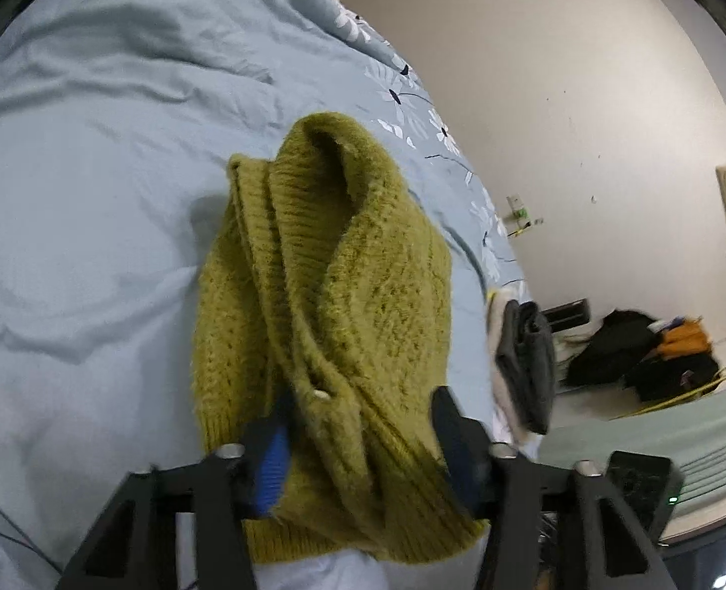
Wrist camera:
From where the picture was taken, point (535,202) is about 5 feet away.
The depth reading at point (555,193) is 5 feet.
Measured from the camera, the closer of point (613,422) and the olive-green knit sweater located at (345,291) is the olive-green knit sweater located at (345,291).
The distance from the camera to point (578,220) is 5 feet.
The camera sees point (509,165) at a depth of 5 feet.
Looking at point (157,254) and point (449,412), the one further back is point (157,254).
